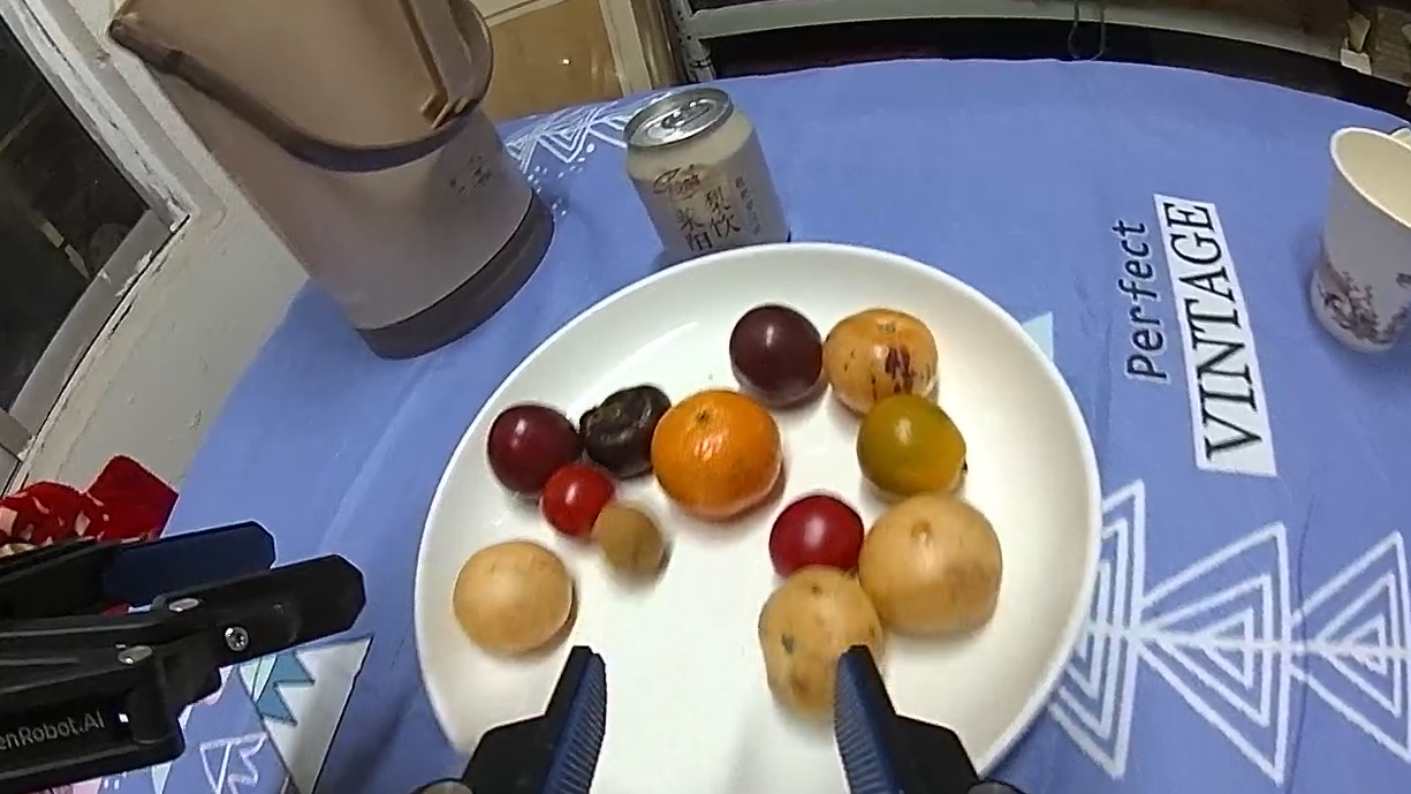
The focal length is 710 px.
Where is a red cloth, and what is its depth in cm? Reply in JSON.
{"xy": [123, 506], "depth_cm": 72.3}
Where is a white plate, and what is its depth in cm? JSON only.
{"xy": [712, 781], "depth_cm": 21.9}
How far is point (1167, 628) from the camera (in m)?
0.20
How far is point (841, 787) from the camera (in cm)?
20.0
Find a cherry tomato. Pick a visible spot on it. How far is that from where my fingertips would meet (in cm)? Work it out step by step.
Where the fingertips would meet: at (723, 688), depth ≈ 12.9 cm
Cherry tomato: at (577, 490), depth ≈ 26.8 cm
Ahead = object depth - fingertip depth = 26.8 - 12.9 = 13.9 cm
Right of the fingertips ≈ -5.5 cm
Down from the fingertips ≈ -3.7 cm
Total distance = √(ahead² + right² + down²) = √(13.9² + (-5.5)² + (-3.7)²) = 15.4 cm
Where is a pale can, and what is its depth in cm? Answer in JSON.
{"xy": [699, 173], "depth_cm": 29.4}
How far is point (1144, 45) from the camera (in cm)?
82.5
